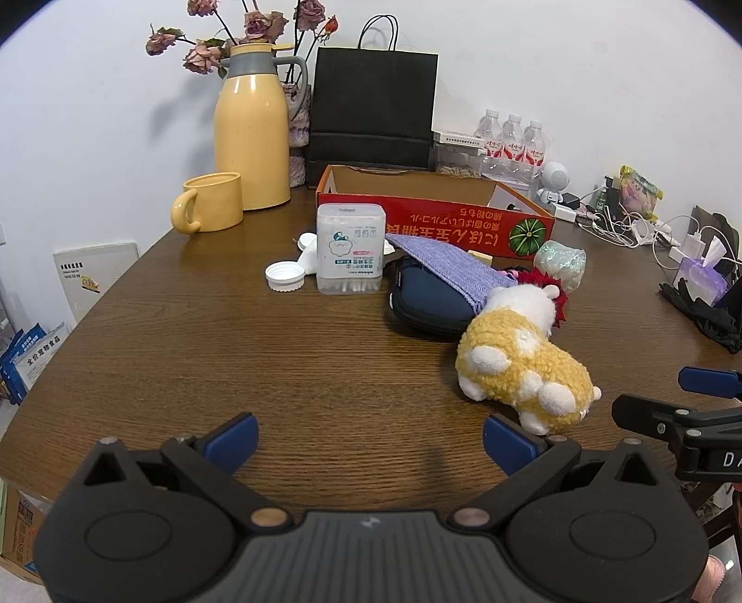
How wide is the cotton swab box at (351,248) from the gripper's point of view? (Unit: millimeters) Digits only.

61

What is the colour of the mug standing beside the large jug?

Yellow

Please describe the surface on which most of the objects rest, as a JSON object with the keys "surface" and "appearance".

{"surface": "table", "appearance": "brown wood grain"}

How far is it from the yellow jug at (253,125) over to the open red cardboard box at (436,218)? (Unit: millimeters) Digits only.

338

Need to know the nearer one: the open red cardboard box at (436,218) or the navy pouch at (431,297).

navy pouch

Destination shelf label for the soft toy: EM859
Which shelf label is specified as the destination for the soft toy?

EM859

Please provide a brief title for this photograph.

Gripper Facing a Cluttered Tabletop

